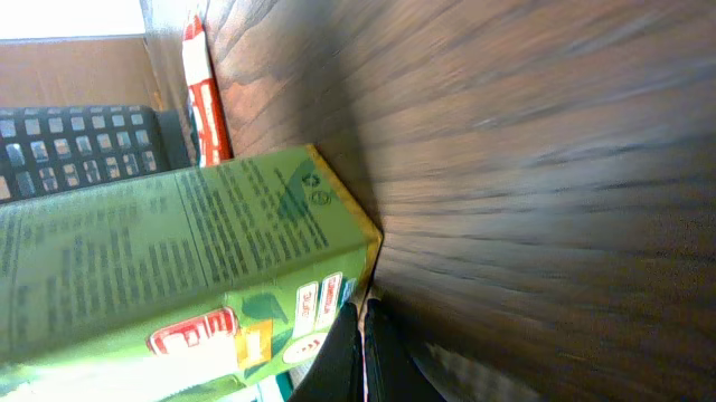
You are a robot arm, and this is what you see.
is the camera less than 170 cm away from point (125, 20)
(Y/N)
Y.
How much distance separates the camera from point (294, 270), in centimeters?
Around 7.1 cm.
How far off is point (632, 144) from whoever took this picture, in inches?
Around 1.2 in.
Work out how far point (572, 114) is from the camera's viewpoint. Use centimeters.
Around 3.5 cm.
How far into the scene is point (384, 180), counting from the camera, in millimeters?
Around 69 mm.
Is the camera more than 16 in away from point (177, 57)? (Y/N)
N.
